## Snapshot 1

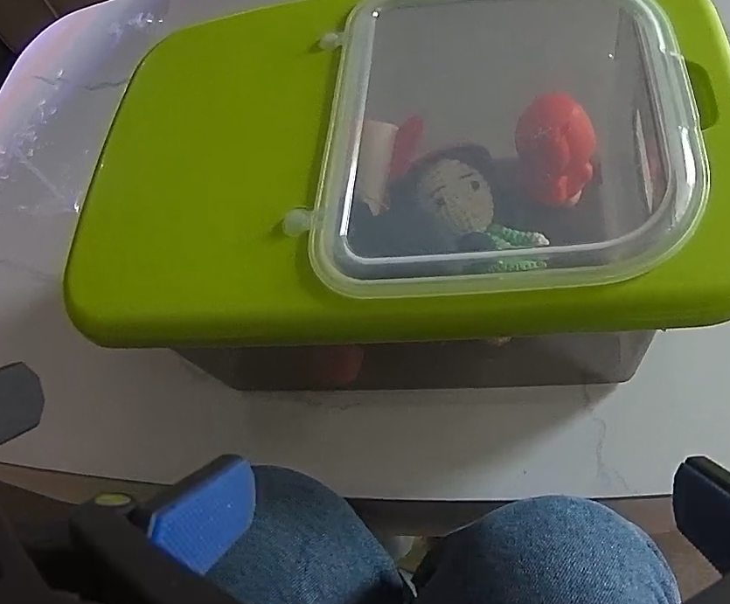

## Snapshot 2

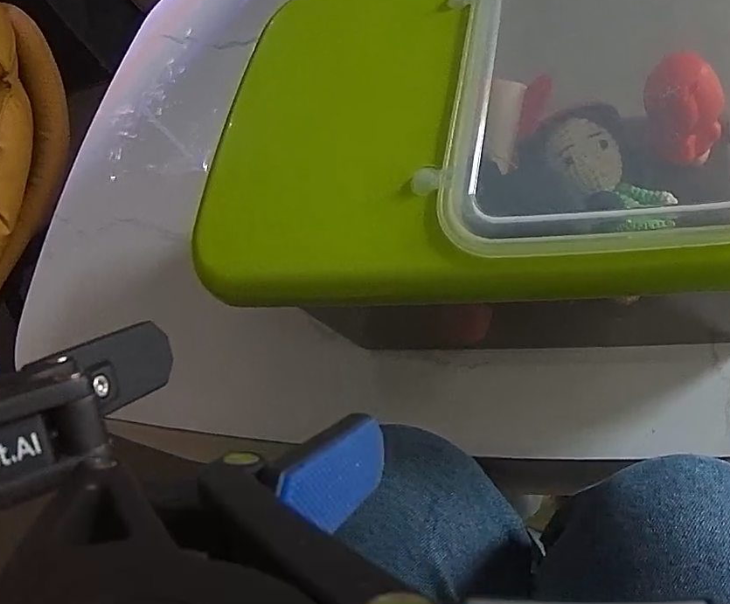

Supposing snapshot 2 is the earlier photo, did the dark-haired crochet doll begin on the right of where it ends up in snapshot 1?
Yes.
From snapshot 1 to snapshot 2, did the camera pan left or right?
Left.
